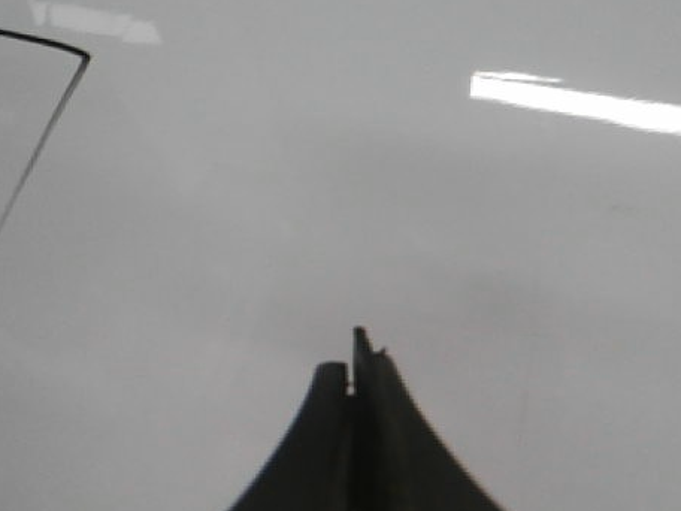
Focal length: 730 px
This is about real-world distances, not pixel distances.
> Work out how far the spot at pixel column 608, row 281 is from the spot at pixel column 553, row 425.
7.2 centimeters
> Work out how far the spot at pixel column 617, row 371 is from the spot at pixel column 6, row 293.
32.0 centimeters
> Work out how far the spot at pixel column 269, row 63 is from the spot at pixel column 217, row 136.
4.5 centimeters
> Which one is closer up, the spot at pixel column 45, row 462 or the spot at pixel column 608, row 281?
the spot at pixel column 608, row 281
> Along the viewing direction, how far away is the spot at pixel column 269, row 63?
35.2 centimeters
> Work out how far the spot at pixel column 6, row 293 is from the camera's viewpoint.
41.3 centimeters
